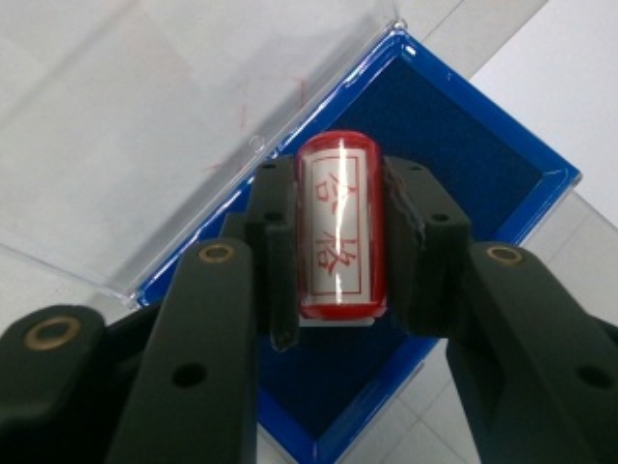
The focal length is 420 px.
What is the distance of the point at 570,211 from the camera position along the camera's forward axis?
0.511 ft

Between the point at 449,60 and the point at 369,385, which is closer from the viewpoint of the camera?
the point at 369,385

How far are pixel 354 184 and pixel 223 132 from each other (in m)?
0.078

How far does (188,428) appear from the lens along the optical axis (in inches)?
1.85

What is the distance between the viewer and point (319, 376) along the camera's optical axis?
133mm

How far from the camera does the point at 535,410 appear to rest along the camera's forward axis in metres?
0.054

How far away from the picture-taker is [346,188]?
0.103 metres

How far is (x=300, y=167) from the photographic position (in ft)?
0.360

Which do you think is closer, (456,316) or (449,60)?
(456,316)

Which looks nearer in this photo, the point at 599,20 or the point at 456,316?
the point at 456,316

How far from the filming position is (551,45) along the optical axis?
16.6cm

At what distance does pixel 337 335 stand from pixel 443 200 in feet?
0.208

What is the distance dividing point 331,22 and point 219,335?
0.150m

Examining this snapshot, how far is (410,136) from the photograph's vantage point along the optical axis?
5.76 inches

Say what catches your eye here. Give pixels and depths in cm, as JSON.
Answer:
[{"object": "red cylindrical stamp", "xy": [340, 232], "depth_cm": 10.2}]

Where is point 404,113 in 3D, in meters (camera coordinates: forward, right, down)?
(0.148, 0.034, -0.042)

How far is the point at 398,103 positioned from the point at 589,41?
0.088 meters

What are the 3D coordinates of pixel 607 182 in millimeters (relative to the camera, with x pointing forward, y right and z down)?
(157, 112, -19)
